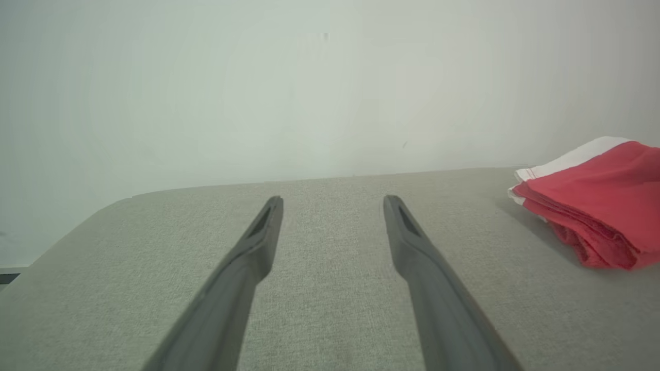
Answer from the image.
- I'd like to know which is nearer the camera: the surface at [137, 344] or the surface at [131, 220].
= surface at [137, 344]
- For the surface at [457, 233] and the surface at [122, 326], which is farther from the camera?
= surface at [457, 233]
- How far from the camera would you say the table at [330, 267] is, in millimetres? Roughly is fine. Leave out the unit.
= 261
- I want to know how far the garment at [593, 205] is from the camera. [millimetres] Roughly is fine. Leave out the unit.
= 251
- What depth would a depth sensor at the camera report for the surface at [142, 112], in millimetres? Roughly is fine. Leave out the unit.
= 535
